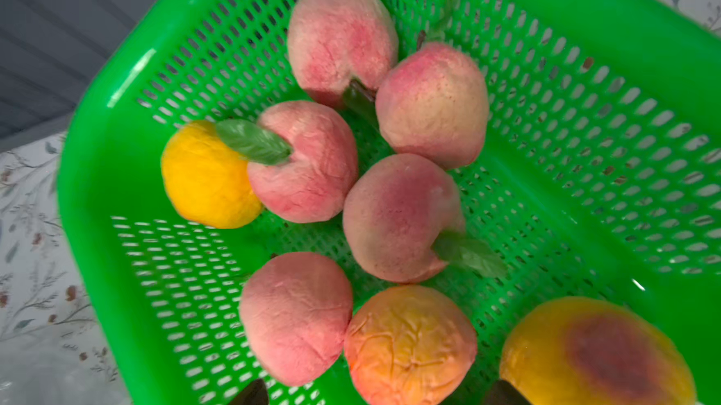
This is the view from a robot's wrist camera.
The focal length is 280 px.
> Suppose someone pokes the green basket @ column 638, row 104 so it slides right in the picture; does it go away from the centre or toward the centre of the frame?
Away from the centre
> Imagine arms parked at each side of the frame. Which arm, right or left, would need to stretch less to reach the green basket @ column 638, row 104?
Right
